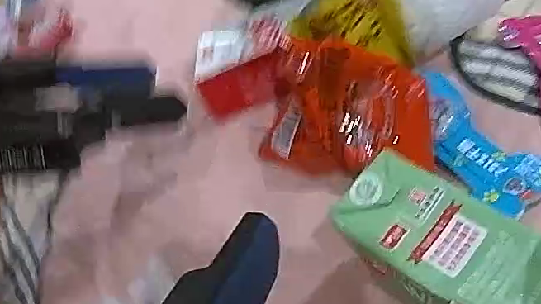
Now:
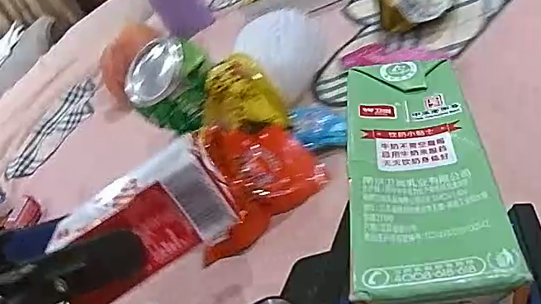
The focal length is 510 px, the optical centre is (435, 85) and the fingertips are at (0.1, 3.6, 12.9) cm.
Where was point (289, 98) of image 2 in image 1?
[422, 48]
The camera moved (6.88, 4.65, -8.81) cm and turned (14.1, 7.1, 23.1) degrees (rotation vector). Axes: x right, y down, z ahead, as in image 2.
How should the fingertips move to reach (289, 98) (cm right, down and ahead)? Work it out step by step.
Match in image 1: (422, 48)
Lens distortion: small
Without the rotation = (422, 48) rotated by (-14.1, -7.1, -23.1) degrees = (371, 193)
Parallax in y = 193 - 98 = 95 px
Pixels from centre = 193 - 85 = 108 px
Depth = (focal length × move down - pixels from centre × move ahead) / parallax = (510 × 4.65 - 108 × (-8.81)) / 95 = (2371.5 - (-951.48)) / 95 = 3322.98 / 95 = 35.0 cm
Right of the camera ≈ -10.3 cm
Down from the camera ≈ 1.0 cm
From the fingertips = (right, down, depth) - fingertips = (-10.3, 1.0, 35.0) - (0.1, 3.6, 12.9) = (-10.4, -2.6, 22.1) cm
Is that point where the fingertips would close? no
